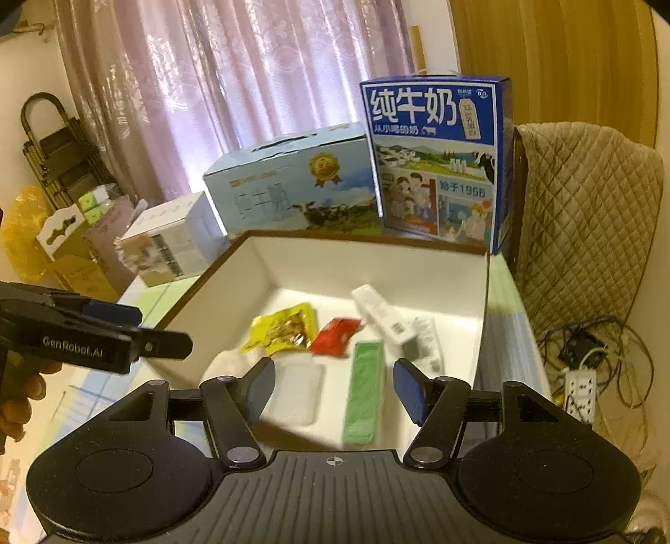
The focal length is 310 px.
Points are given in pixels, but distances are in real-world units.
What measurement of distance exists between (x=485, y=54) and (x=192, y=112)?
4.564 feet

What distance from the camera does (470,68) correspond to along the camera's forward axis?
399 mm

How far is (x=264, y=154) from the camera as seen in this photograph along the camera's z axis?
0.463 metres

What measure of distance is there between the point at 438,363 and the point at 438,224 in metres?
0.269

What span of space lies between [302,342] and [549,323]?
2.006ft

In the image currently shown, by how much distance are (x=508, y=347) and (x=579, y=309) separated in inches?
18.23

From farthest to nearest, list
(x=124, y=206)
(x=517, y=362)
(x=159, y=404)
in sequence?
(x=124, y=206) > (x=517, y=362) > (x=159, y=404)

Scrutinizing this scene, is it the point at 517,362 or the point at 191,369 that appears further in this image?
the point at 191,369

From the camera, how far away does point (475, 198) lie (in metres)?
0.430

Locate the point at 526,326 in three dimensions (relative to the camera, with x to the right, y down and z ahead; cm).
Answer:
(25.4, 4.8, 36.0)

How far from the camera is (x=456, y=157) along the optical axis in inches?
16.05

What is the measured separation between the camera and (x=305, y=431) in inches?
12.79

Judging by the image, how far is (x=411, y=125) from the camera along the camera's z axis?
0.421 meters

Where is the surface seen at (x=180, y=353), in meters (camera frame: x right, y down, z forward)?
(-0.102, 0.042, 0.186)

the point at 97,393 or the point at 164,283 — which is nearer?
the point at 97,393

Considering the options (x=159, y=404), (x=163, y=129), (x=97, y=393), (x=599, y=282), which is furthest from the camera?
(x=163, y=129)

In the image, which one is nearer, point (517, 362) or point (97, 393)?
point (517, 362)

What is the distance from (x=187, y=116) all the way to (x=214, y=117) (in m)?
0.166

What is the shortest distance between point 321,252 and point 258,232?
0.104m

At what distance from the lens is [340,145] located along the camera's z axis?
1.429 feet

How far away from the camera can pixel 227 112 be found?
124.2 cm

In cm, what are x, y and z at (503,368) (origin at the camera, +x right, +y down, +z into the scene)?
(20.1, 9.3, 32.6)

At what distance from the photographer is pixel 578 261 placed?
0.531m
